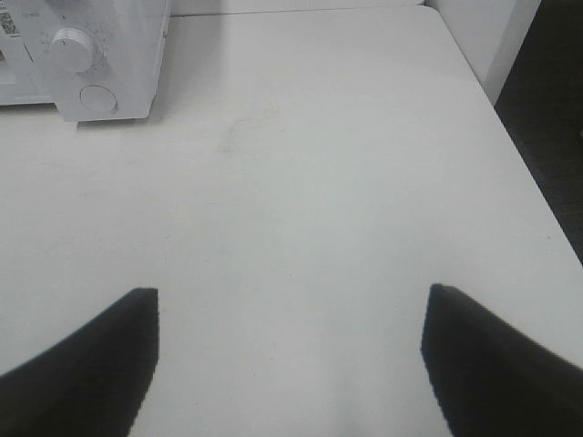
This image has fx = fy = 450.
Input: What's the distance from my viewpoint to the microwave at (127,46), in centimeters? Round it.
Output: 44 centimeters from the camera.
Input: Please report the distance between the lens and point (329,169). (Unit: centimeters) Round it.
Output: Somewhere near 48 centimeters.
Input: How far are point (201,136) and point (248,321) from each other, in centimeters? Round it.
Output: I get 23 centimeters.
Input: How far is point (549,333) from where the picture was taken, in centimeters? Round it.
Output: The camera is 37 centimeters from point (549,333).
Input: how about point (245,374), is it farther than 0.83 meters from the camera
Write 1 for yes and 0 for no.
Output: 0
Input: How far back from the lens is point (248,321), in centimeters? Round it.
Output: 37 centimeters from the camera.
